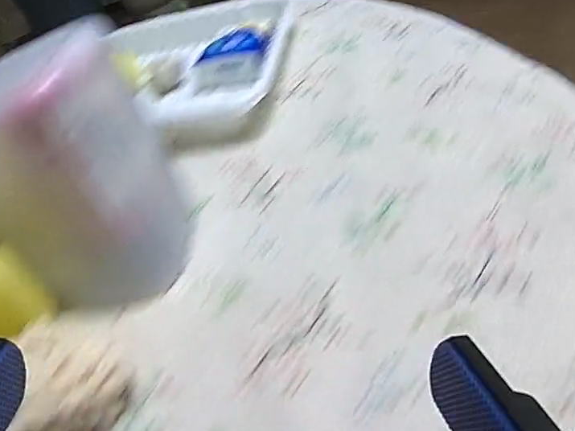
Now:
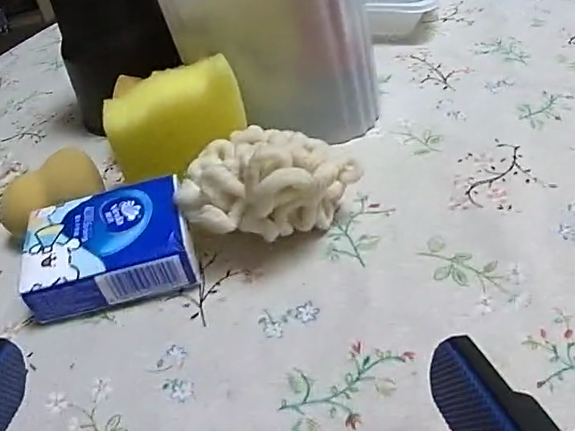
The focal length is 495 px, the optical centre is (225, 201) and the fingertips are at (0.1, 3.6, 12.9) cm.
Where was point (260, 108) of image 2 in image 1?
[61, 283]
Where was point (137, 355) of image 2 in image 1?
out of view
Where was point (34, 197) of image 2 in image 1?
out of view
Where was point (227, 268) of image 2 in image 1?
out of view
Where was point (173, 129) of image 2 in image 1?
out of view
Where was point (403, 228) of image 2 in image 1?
[186, 416]
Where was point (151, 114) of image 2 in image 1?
out of view
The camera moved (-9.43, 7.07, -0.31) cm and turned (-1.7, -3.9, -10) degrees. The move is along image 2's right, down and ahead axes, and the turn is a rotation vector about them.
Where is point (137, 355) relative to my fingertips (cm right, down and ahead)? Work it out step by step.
In image 1: out of view, so can't triangulate
Estimated depth ~ 18.4 cm
Right of the camera ~ -3.4 cm
Down from the camera ~ 6.0 cm
Offset = (right, down, depth) - fingertips = (-3.4, 6.0, 18.4) - (0.1, 3.6, 12.9) = (-3.5, 2.4, 5.5) cm
Between the fingers? no
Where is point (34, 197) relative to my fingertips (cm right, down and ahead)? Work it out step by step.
In image 1: out of view, so can't triangulate
Estimated depth ~ 23.2 cm
Right of the camera ~ -9.5 cm
Down from the camera ~ -0.2 cm
Offset = (right, down, depth) - fingertips = (-9.5, -0.2, 23.2) - (0.1, 3.6, 12.9) = (-9.6, -3.8, 10.3) cm
Between the fingers? no
